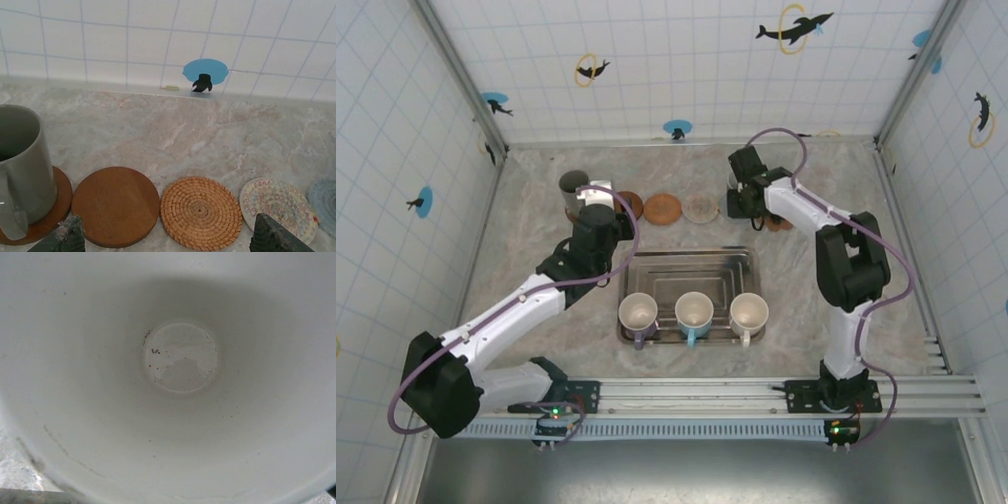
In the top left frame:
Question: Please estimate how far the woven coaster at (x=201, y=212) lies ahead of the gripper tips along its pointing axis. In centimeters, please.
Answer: 20.7 cm

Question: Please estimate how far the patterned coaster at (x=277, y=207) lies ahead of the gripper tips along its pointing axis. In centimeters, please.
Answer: 22.4 cm

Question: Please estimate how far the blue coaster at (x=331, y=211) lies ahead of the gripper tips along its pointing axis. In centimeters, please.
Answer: 22.7 cm

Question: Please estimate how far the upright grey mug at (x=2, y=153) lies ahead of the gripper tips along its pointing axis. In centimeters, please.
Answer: 19.9 cm

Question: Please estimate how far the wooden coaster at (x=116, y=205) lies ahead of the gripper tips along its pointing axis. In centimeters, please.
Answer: 20.0 cm

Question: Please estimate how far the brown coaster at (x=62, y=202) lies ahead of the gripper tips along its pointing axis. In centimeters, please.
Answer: 19.6 cm

